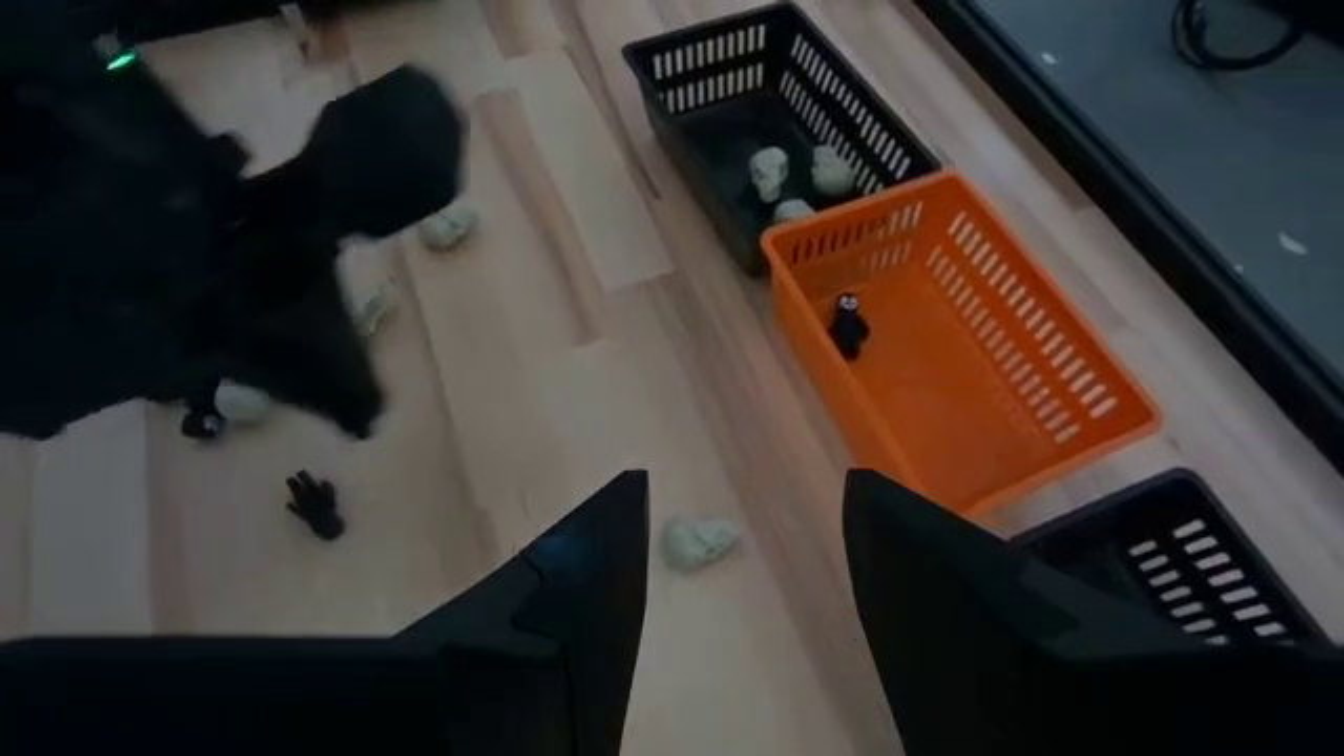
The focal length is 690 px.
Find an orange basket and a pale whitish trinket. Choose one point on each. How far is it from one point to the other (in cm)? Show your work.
Orange basket: pixel (981, 400), depth ≈ 34.0 cm
Pale whitish trinket: pixel (767, 164), depth ≈ 38.9 cm
Difference across the image ≈ 16.7 cm
Depth difference = 38.9 - 34.0 = 4.9 cm
Distance = sqrt(difference across the image^2 + depth difference^2) = sqrt(16.7^2 + 4.9^2) = 17.4 cm
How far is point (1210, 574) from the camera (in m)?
0.268
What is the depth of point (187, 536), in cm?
29.7
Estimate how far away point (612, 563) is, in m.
0.076
